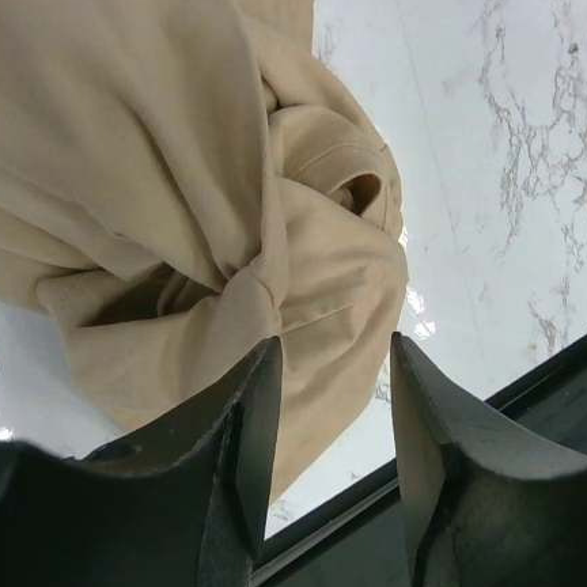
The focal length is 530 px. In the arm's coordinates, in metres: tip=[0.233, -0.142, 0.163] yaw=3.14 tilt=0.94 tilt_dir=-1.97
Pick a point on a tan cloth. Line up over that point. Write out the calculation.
Tan cloth: pixel (146, 169)
Spot straight below the gripper: (267, 325)
Offset right in the image ≈ -0.043 m
Offset up in the image ≈ 0.054 m
Image right, in the arm's axes = (cos(yaw), sin(yaw)) = (cos(3.14), sin(3.14)) = (-1.000, 0.002)
Image up, in the arm's axes = (-sin(yaw), cos(yaw)) = (-0.002, -1.000)
Move = offset right × image right + offset up × image up = -0.043 × (-1.000, 0.002) + 0.054 × (-0.002, -1.000) = (0.043, -0.054) m
Goal = tip + move = (0.233, -0.142) + (0.043, -0.054) = (0.276, -0.196) m
Distance to move = √(0.043² + (-0.054)²) = 0.069 m
Lined up before moving (within 0.02 m)? 0.069 ≥ 0.02, so no
